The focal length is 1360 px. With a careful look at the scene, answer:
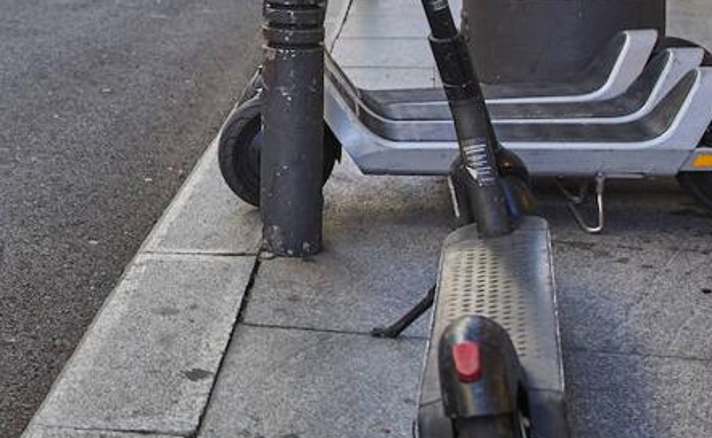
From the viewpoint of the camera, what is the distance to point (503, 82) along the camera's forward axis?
6.26 meters

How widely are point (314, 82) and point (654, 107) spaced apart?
1.43 meters

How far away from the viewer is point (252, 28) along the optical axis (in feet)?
36.3

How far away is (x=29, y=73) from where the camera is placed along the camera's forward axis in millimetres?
8978

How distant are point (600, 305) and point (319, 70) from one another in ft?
4.26

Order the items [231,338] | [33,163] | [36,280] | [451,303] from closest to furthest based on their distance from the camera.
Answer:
[451,303], [231,338], [36,280], [33,163]

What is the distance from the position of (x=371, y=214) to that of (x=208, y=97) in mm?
3145

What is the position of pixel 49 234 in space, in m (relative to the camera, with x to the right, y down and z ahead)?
(-1.30, 0.06, 5.76)

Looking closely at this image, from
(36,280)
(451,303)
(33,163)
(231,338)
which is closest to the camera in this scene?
(451,303)

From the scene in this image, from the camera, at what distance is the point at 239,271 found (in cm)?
493

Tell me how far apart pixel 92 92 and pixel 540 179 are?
3.55m

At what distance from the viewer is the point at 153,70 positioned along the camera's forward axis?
927 centimetres

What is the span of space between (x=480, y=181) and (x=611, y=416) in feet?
2.60

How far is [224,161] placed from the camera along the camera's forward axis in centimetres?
548

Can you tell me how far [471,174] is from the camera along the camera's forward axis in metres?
4.09

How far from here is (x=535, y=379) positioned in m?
3.14

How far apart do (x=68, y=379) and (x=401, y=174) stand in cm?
181

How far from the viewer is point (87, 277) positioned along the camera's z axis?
5288 millimetres

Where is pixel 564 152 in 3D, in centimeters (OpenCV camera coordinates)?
(81, -26, 529)

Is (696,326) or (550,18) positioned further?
(550,18)

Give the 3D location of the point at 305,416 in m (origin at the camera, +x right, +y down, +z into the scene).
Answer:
(-0.14, 0.56, 3.82)

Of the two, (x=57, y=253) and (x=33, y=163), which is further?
(x=33, y=163)

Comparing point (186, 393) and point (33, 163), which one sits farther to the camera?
point (33, 163)
